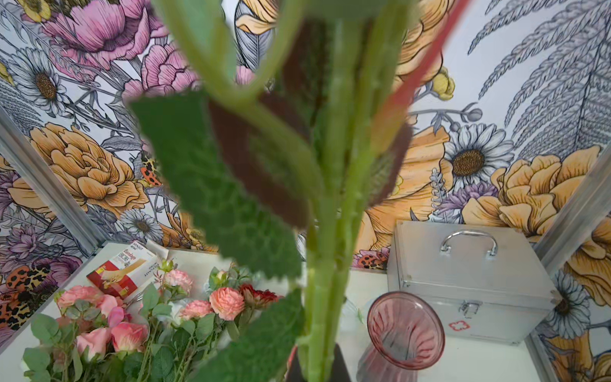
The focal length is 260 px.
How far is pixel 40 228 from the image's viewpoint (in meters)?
0.680

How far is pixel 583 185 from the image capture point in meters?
0.439

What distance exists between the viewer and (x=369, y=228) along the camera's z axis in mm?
606

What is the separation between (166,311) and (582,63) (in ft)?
2.695

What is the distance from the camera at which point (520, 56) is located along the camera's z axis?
367 millimetres

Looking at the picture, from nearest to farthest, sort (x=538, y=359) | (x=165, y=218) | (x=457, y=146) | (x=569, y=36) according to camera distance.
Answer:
(x=569, y=36) → (x=457, y=146) → (x=538, y=359) → (x=165, y=218)

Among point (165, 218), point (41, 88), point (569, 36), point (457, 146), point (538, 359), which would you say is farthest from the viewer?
point (165, 218)

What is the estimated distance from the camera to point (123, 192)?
68.4 centimetres

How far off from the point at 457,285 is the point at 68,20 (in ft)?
2.564

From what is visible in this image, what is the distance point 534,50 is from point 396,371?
464 mm

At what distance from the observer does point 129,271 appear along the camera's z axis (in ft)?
2.111

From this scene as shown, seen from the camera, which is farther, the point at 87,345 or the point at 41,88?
the point at 41,88

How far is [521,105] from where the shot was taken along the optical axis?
399 millimetres

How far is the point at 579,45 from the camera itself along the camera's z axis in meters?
0.347

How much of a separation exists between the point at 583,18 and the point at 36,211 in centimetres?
112.3

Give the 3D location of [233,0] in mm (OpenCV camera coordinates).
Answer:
(-106, -262, 406)

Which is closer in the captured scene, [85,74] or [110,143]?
[85,74]

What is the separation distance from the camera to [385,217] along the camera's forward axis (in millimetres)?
579

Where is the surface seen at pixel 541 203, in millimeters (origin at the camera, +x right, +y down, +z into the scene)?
(462, 24, 482)

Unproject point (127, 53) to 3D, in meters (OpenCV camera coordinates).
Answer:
(-0.311, -0.222, 0.478)

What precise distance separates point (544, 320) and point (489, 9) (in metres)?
0.596

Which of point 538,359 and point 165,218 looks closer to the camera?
point 538,359

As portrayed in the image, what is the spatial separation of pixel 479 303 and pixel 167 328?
62.1cm
